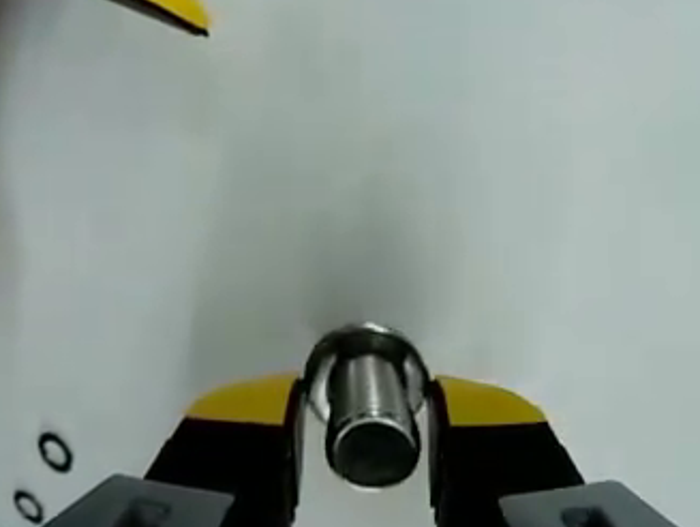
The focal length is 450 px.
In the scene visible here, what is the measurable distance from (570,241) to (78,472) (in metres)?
0.215

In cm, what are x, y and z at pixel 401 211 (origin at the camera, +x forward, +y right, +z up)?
(14.9, 1.7, 1.7)

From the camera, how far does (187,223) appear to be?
14.9 cm

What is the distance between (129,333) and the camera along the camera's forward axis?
0.151 meters

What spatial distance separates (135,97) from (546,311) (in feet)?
0.554

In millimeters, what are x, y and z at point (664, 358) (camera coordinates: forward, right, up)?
(150, 126, -45)

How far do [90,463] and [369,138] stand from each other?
0.560 ft

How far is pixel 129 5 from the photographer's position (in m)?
0.104

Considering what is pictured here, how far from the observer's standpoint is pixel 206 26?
110 millimetres

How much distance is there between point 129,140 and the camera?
14.8 cm

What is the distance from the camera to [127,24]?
14.7cm

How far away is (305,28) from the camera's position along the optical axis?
5.77 inches

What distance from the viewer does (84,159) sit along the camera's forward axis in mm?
149

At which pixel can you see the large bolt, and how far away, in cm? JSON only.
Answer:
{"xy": [373, 414], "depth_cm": 8.5}

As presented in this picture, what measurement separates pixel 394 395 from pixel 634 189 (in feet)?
0.404
